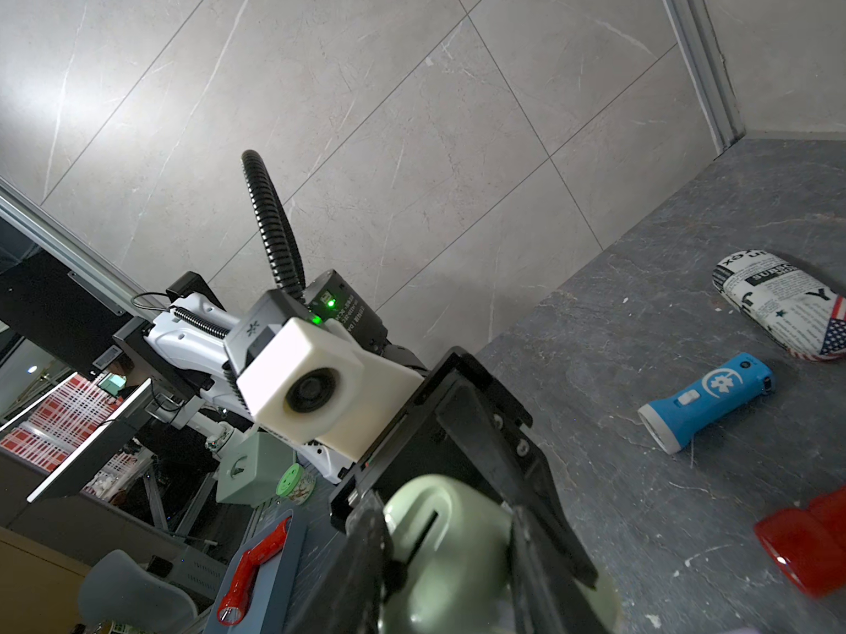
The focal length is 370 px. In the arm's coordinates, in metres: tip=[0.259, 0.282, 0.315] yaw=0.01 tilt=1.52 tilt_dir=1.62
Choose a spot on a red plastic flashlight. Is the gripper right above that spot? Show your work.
Red plastic flashlight: at (807, 552)
Going straight down, the gripper lands: below the picture
Offset right in the picture ~ 0.095 m
Offset up in the picture ~ 0.081 m
Picture right, in the arm's axes = (cos(yaw), sin(yaw)) = (cos(0.01), sin(0.01)) = (1.000, 0.010)
Picture up, in the arm's axes = (-sin(yaw), cos(yaw)) = (-0.010, 1.000)
Move = offset right * picture right + offset up * picture up = 0.095 * (1.000, 0.010) + 0.081 * (-0.010, 1.000) = (0.094, 0.082) m
Target = tip + move = (0.259, 0.282) + (0.094, 0.082) = (0.353, 0.364) m
Length of the move = sqrt(0.094**2 + 0.082**2) = 0.125 m
Lined up (within 0.02 m)? 0.125 >= 0.02, so no
